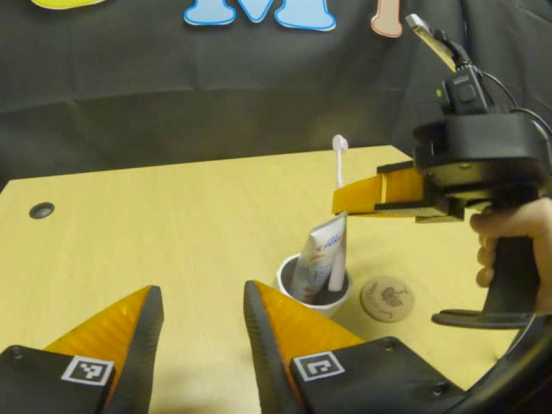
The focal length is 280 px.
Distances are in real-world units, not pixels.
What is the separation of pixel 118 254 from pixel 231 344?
0.825 ft

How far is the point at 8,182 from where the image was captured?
0.483 metres

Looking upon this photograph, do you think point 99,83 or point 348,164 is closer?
point 99,83

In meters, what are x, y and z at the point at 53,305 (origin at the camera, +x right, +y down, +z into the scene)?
(-0.301, 0.182, 0.277)

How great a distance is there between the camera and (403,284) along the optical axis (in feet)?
1.444

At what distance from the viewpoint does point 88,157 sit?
22.19 inches

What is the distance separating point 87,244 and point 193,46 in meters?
0.536

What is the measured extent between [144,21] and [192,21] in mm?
112

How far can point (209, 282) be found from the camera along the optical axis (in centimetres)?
38.9

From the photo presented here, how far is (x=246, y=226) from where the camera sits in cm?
51.0

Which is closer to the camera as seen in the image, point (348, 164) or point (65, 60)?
point (65, 60)

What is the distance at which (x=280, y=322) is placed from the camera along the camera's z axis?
115 mm

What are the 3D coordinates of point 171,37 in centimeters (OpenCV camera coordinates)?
(-20.9, -43.0, 46.5)

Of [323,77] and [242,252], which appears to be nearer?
[242,252]

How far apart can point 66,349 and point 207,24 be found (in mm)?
672

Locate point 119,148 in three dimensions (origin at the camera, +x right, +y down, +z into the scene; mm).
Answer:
(-388, -163, 585)

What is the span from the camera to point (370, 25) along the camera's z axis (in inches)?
23.26

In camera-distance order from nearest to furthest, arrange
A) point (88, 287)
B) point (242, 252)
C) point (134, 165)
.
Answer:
point (88, 287) < point (242, 252) < point (134, 165)

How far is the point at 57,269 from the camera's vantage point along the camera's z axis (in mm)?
327

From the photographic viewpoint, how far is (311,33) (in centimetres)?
56.1

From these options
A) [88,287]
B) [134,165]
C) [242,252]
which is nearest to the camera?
[88,287]

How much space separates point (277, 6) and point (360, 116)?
0.441 m

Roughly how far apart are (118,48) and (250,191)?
0.484 m
